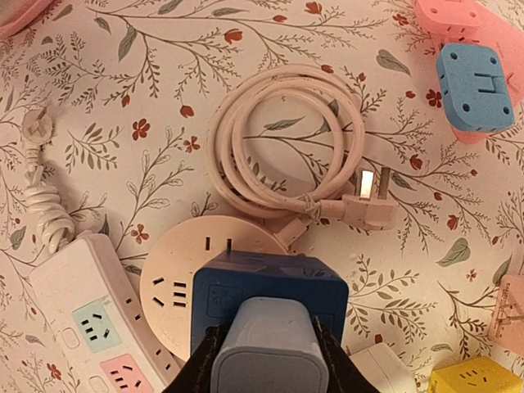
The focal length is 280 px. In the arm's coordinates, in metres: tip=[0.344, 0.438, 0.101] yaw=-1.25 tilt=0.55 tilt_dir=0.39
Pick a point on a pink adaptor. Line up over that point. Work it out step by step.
Pink adaptor: pixel (453, 20)
Where the gripper would land: (267, 338)
Gap right in the picture ≈ 0.145 m
Gap up in the picture ≈ 0.186 m
Picture right, in the arm's axes = (cos(yaw), sin(yaw)) = (cos(-1.25), sin(-1.25)) = (0.315, -0.949)
Picture up, in the arm's axes = (-sin(yaw), cos(yaw)) = (0.949, 0.315)
Move = gap right × picture right + gap up × picture up = 0.145 × (0.315, -0.949) + 0.186 × (0.949, 0.315) = (0.222, -0.079) m
Goal = tip + move = (0.344, 0.438) + (0.222, -0.079) = (0.566, 0.359) m
Length of the move = √(0.222² + (-0.079)²) = 0.236 m
Lined up to begin with (within 0.02 m)? 0.236 ≥ 0.02, so no
